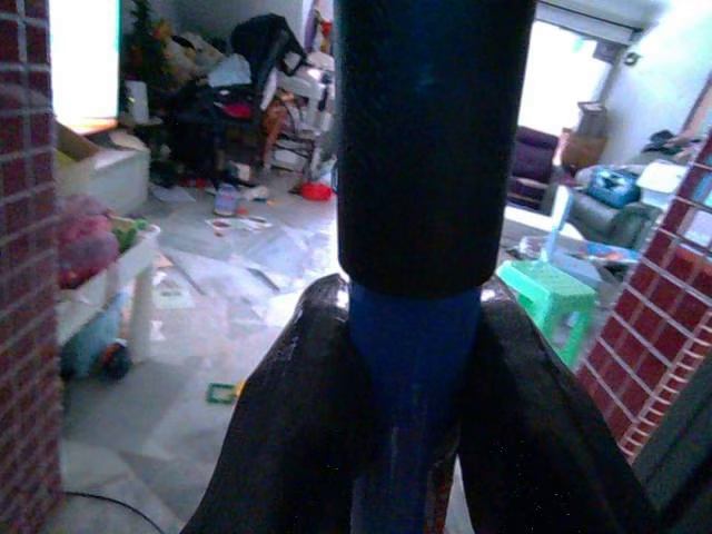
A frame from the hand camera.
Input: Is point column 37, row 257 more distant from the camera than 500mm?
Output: Yes
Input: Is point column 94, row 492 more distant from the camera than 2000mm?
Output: No
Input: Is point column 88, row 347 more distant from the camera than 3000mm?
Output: No
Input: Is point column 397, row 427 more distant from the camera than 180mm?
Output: No
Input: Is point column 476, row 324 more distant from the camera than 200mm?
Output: No
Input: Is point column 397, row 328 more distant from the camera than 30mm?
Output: Yes
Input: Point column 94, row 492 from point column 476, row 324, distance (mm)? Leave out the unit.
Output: 1121
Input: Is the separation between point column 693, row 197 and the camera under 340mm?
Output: No
